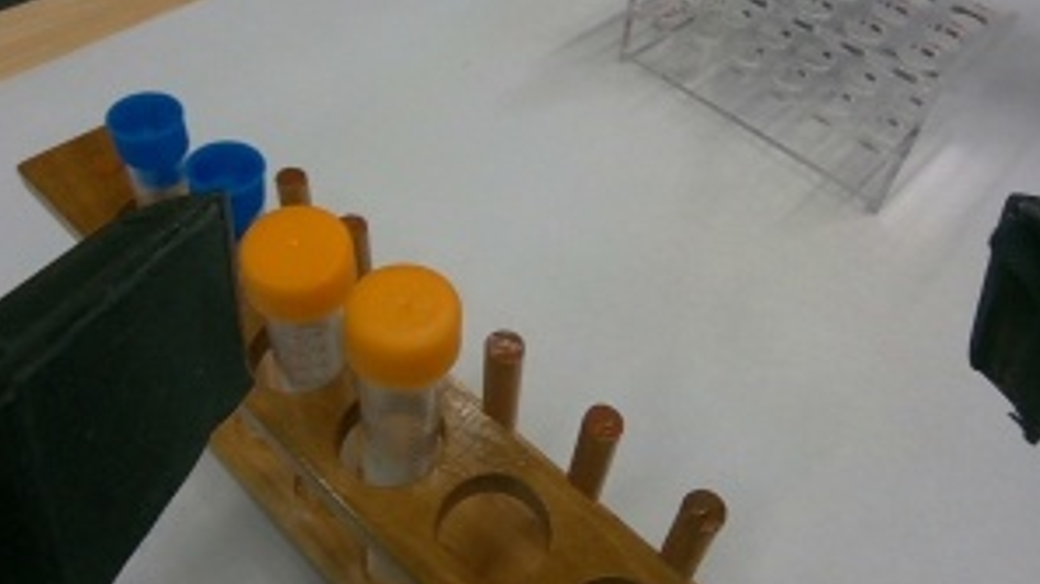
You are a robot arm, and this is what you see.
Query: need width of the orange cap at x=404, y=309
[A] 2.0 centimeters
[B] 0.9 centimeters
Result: A
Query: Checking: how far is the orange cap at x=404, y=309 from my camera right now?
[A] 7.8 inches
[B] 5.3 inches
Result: B
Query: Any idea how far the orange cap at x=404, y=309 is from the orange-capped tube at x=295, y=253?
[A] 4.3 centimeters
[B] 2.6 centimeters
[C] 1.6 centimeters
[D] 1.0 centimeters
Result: B
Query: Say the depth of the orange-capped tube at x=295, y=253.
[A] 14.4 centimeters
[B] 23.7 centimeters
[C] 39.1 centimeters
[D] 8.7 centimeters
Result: A
